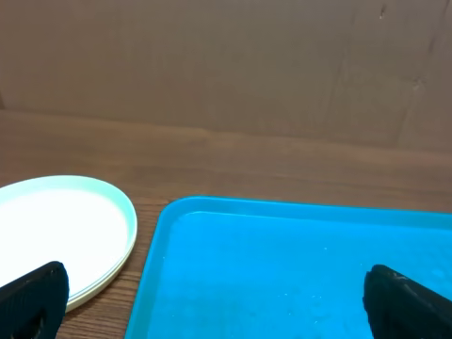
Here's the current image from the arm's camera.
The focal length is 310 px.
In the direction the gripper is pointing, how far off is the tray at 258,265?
About 166 mm.

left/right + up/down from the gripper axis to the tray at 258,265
Right 41 mm and down 152 mm.

